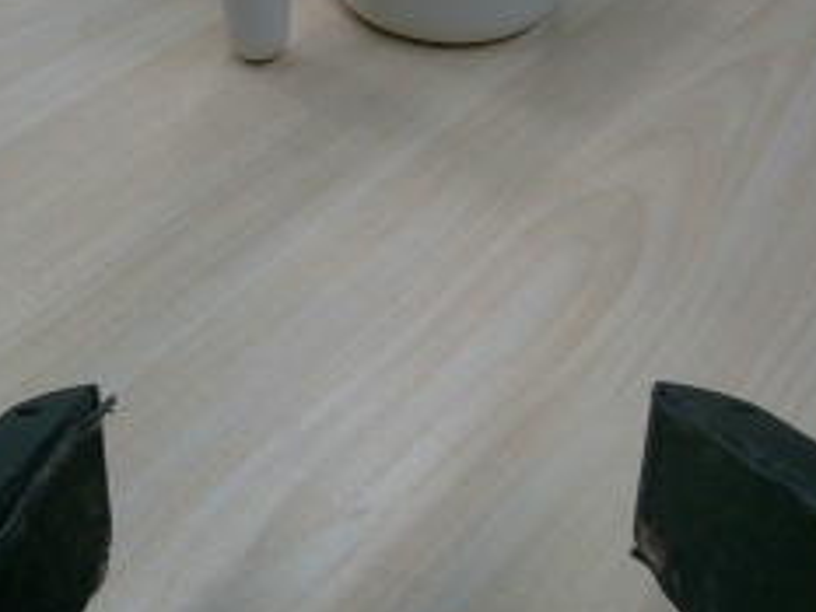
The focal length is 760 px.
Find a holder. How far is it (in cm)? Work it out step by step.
Location: (253, 8)
Edges: (225, 8), (288, 8)
Apparent size = 288 − 225 = 63 px
Actual size ≈ 1.7 cm
Distance from the camera = focal length × actual size / apparent size = 760 × 1.7 / 63 = 20.5 cm
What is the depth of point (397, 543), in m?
0.13
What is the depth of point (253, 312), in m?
0.16
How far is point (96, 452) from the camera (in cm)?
9.0
